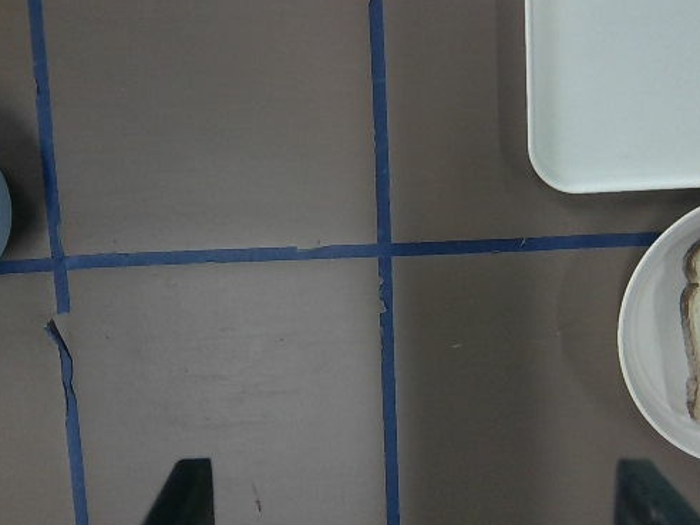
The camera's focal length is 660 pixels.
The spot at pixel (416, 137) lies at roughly 469 millimetres from the camera.
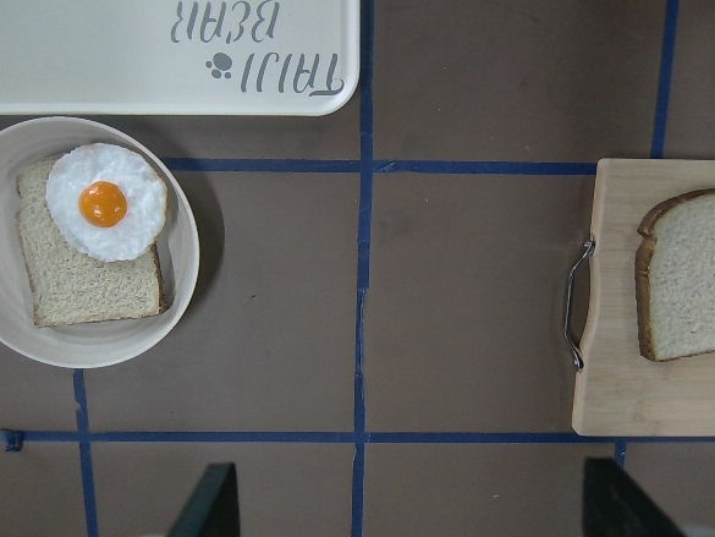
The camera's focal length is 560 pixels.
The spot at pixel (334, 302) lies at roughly 483 millimetres from the camera.
